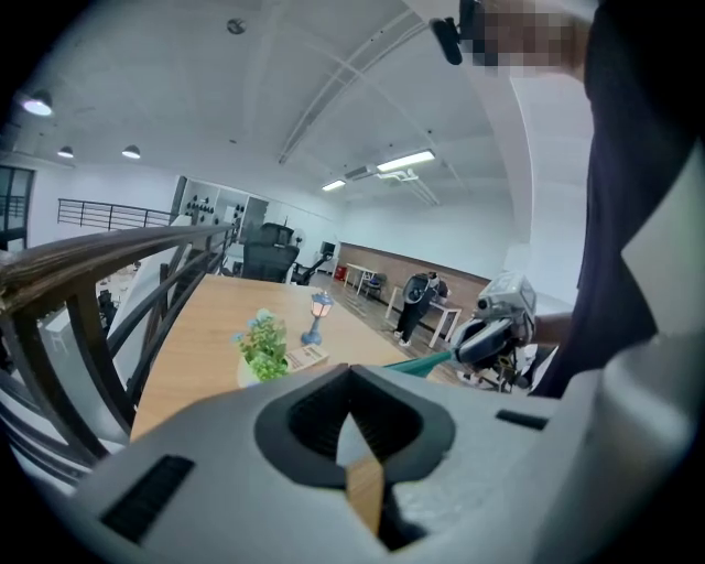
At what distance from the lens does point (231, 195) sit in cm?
431.4

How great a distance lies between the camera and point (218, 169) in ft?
11.19

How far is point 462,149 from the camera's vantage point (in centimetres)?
201.0

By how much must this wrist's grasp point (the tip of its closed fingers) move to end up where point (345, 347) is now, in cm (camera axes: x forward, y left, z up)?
(48.2, 2.8, -19.1)

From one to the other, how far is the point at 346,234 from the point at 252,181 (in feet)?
11.60

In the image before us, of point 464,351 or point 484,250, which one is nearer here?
point 464,351

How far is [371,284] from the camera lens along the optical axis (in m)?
4.58

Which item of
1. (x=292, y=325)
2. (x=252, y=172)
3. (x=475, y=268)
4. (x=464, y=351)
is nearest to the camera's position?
(x=464, y=351)

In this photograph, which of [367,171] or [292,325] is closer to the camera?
[292,325]

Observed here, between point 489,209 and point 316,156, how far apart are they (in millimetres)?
4300

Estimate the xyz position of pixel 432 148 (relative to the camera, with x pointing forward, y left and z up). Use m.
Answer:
(2.281, -1.432, 2.357)

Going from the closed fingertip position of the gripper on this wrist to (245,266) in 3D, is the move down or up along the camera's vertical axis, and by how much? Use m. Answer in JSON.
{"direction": "up", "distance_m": 0.182}

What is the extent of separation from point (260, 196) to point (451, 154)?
200.31 inches

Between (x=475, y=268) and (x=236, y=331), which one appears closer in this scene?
(x=236, y=331)

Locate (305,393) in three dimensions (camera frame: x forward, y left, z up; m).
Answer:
(0.064, 0.020, -0.050)

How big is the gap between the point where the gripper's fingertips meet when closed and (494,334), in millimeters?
206

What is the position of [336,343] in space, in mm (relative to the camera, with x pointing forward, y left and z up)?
(602, 54, -231)

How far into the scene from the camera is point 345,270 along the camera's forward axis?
18.534 ft

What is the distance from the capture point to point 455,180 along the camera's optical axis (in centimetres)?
286.3

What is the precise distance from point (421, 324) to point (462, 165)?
3367mm

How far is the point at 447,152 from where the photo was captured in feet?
7.32

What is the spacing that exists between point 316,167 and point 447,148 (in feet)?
11.92

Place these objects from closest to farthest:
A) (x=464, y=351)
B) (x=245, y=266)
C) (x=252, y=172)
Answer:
(x=464, y=351) < (x=245, y=266) < (x=252, y=172)

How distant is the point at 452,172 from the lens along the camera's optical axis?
2501 mm

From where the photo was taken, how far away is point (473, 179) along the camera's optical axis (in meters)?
2.56

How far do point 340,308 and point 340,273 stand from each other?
480.0cm

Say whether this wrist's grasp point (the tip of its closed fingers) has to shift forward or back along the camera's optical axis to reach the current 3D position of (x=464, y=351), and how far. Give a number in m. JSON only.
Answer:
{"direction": "forward", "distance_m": 0.078}
